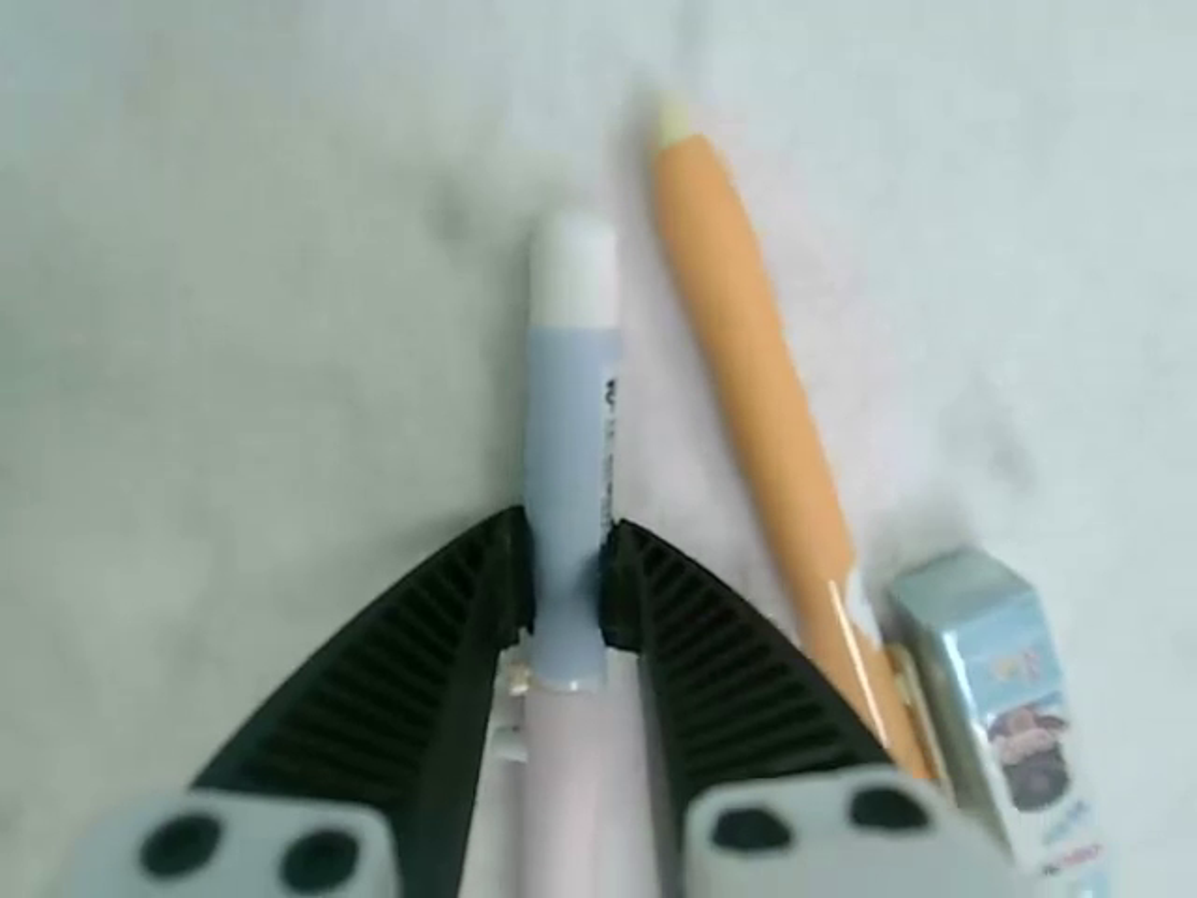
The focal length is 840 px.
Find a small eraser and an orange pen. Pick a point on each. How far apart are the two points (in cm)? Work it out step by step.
Small eraser: at (992, 693), depth ≈ 11.7 cm
Orange pen: at (749, 375), depth ≈ 11.4 cm
Difference in the image plane ≈ 5.5 cm
Depth difference = 11.7 − 11.4 = 0.3 cm
Straight-line distance = √(difference in the image plane² + depth difference²) = √(5.5² + 0.3²) = 5.5 cm
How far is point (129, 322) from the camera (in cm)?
11.2
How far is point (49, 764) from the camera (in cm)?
12.4
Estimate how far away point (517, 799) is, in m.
0.136
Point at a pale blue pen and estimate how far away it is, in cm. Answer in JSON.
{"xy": [567, 412], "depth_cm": 11.5}
